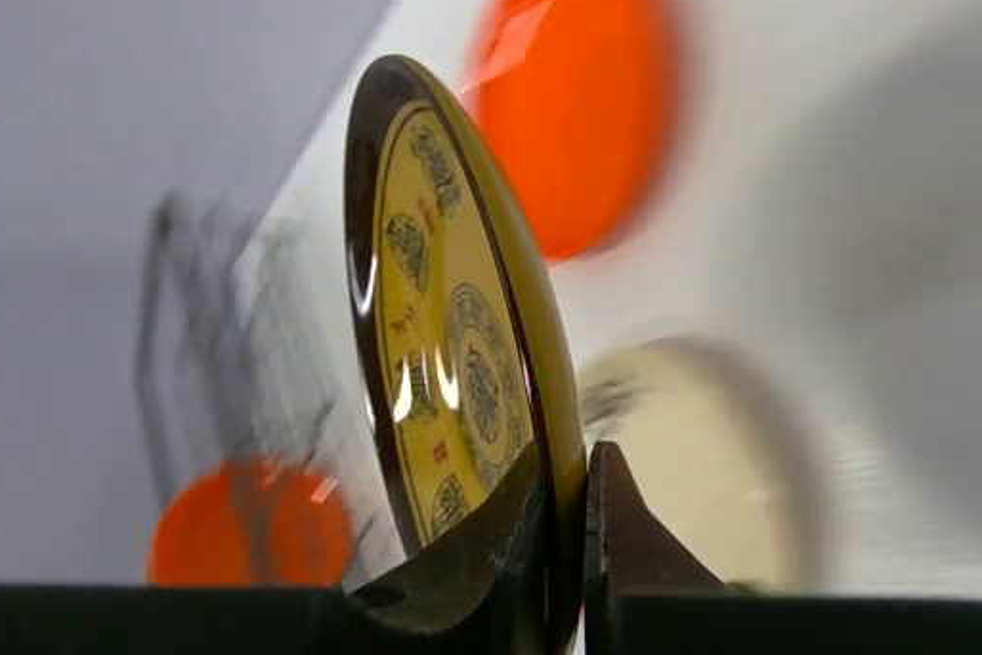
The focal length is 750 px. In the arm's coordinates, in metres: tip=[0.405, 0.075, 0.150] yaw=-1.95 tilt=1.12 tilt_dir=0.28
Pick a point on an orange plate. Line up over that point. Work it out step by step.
Orange plate: at (572, 63)
Going straight down, the gripper lands at: (928, 405)
Error right in the picture: about -0.169 m
Error up in the picture: about 0.141 m
Picture right, in the arm's axes = (cos(yaw), sin(yaw)) = (cos(-1.95), sin(-1.95)) = (-0.370, -0.929)
Picture up, in the arm's axes = (-sin(yaw), cos(yaw)) = (0.929, -0.370)
Move = error right * picture right + error up * picture up = -0.169 * (-0.370, -0.929) + 0.141 * (0.929, -0.370) = (0.194, 0.105) m
Target = tip + move = (0.405, 0.075) + (0.194, 0.105) = (0.599, 0.180) m
Length of the move = sqrt(0.194^2 + 0.105^2) = 0.221 m
Lined up before the move (within 0.02 m)? 0.221 >= 0.02, so no
